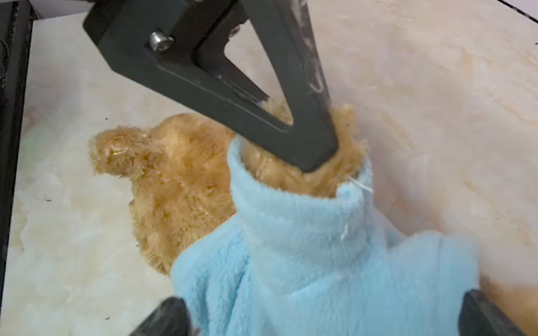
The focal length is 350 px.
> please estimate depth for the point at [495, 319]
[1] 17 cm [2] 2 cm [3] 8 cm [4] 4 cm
[3]
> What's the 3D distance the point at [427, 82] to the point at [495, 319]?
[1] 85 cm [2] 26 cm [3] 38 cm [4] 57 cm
[3]
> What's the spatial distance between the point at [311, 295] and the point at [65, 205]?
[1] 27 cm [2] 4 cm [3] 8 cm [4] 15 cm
[1]
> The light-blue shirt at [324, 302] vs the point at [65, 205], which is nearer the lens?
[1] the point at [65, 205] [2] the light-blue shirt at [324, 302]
[2]
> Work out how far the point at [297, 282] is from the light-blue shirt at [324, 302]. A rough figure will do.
1 cm
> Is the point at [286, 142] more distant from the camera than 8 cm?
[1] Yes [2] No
[1]
